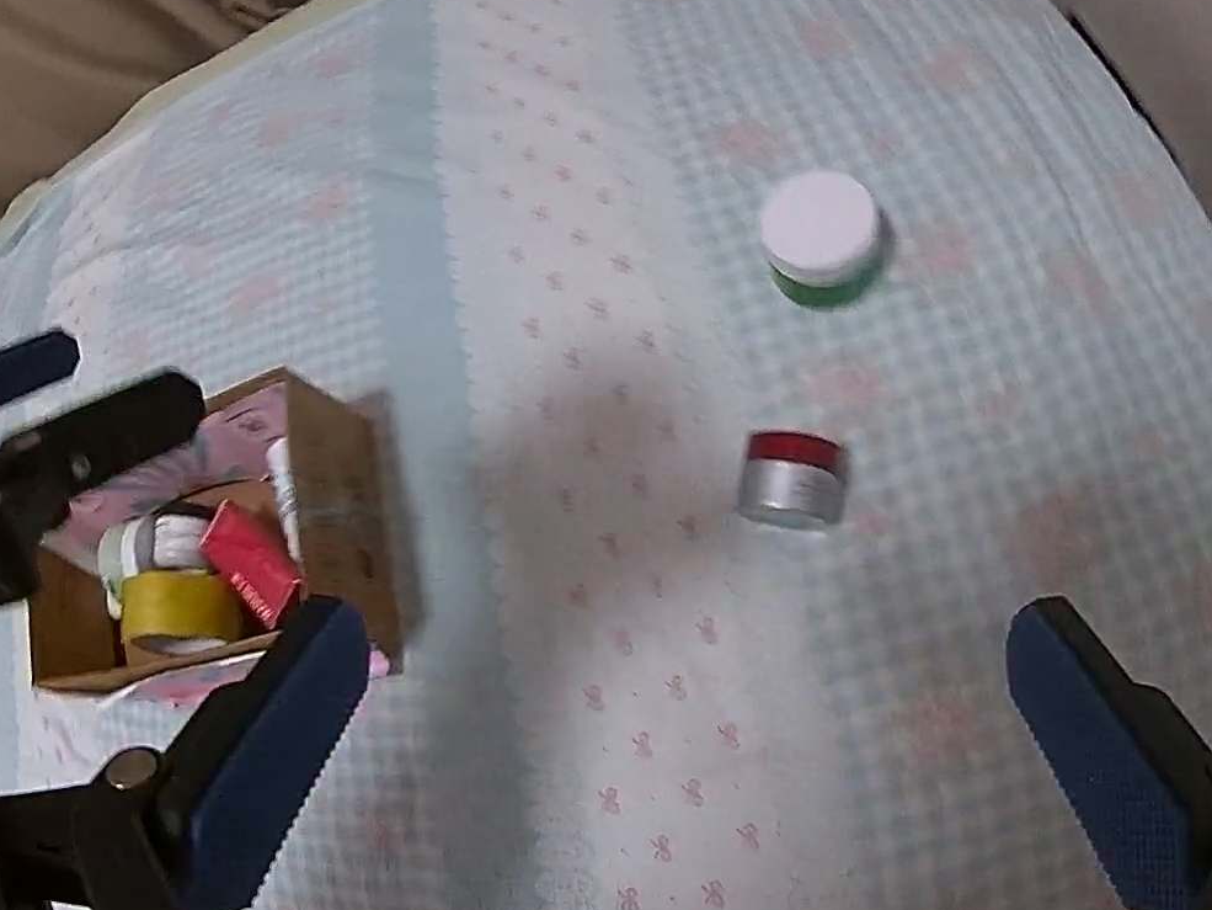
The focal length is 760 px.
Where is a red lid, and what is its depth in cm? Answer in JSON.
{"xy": [795, 447], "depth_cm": 38.7}
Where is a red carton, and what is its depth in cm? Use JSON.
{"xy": [250, 557], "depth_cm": 43.6}
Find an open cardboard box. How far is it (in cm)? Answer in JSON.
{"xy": [345, 495], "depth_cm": 43.6}
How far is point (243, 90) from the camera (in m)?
0.700
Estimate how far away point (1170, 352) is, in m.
0.385
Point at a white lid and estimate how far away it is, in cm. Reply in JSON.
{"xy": [818, 239], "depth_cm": 41.6}
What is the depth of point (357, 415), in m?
0.483
